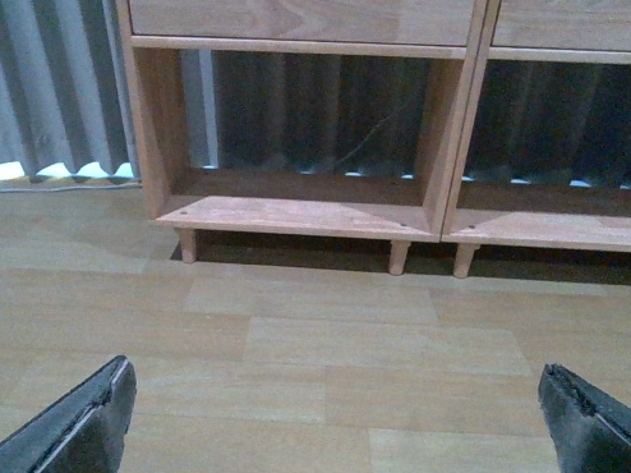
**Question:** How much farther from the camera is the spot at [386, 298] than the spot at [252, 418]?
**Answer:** 29.1cm

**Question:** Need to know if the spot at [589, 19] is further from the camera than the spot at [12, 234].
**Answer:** Nope

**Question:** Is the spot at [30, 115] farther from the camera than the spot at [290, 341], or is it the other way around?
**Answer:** The spot at [30, 115]

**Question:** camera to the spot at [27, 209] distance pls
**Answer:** 130.6cm

